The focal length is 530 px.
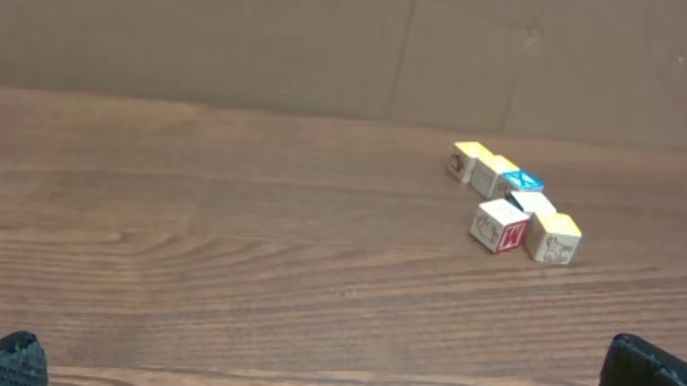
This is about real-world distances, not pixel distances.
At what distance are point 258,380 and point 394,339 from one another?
9.1 centimetres

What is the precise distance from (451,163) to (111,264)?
341mm

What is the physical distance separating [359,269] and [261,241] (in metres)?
0.08

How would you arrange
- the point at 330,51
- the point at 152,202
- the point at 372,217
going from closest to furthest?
the point at 152,202, the point at 372,217, the point at 330,51

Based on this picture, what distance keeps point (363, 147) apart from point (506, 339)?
0.27 m

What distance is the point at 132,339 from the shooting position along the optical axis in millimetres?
301

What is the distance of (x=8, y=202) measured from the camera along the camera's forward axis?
0.39 m

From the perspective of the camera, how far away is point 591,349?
36.3 cm

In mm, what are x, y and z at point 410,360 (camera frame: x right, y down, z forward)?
(40, 101, 326)

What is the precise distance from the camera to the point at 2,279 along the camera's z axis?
0.32 metres

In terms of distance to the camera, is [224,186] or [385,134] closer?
[224,186]

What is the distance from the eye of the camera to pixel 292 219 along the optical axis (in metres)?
0.43

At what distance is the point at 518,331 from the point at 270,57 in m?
0.39

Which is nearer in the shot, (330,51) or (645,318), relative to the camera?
(645,318)

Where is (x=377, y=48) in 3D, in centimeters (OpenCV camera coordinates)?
(3.8, -16.4, 59.8)

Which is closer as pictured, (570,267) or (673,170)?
(570,267)

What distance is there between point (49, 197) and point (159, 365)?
19.2cm

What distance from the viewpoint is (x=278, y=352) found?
31.3 centimetres

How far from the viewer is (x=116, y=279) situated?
33.9cm

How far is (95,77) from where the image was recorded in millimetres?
580

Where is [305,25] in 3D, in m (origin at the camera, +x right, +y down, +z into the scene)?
(-0.042, -0.185, 0.576)

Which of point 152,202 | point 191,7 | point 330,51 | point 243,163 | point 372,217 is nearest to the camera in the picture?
point 152,202

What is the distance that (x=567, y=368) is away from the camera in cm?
34.2
